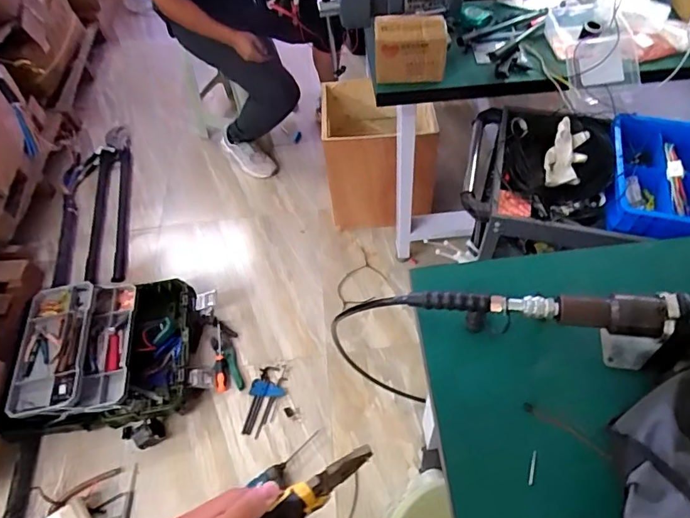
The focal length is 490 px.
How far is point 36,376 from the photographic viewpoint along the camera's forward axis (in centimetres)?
143.1

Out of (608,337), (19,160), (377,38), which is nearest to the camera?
(608,337)

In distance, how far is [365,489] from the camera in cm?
139.2

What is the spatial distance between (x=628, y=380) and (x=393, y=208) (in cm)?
102.3

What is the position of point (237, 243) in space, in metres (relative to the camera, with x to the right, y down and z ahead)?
(-0.397, -0.061, 1.881)

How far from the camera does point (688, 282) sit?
28.61 inches

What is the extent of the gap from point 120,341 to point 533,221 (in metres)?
1.227

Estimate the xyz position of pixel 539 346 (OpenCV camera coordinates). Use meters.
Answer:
(0.284, 0.128, 0.695)

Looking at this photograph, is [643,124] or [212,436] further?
[212,436]

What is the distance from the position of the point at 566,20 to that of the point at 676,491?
1.073 m

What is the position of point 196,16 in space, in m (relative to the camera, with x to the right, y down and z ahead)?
(-0.459, -0.758, 1.556)

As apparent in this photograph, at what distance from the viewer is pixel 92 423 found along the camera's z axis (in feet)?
4.842

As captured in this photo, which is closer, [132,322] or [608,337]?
[608,337]

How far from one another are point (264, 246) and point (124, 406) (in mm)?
703

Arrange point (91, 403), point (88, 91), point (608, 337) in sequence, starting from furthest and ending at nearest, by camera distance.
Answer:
point (88, 91), point (91, 403), point (608, 337)

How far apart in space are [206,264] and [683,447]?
1639mm

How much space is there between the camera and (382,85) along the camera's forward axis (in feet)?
3.464

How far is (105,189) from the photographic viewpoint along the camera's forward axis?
2074mm

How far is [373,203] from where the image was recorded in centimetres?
159.0

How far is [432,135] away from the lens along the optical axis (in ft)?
4.965

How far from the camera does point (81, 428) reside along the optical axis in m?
1.474

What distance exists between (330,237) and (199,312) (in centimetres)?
52.8

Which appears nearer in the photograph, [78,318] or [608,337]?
[608,337]
